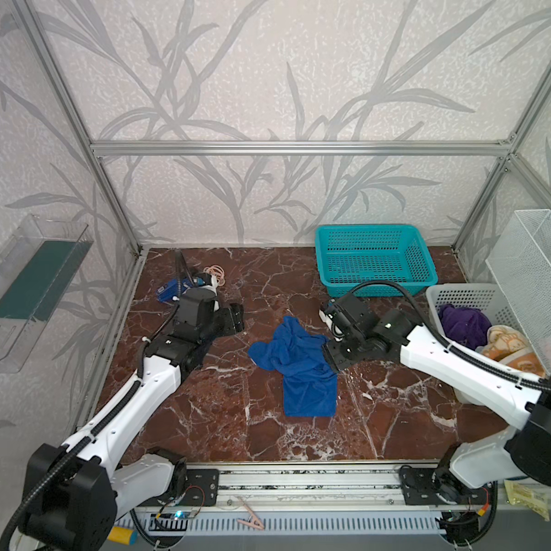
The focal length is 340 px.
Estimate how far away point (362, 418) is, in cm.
85.7
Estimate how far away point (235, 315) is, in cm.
76.0
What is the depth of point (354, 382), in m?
0.919
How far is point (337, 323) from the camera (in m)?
0.646
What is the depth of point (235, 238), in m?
1.281
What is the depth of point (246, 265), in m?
1.200
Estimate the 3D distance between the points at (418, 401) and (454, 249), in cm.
64.4
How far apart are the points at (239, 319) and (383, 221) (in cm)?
71.6
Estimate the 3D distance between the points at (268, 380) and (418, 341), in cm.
50.5
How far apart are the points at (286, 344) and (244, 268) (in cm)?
35.4
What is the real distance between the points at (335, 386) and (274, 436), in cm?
20.5
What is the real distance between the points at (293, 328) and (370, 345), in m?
0.436
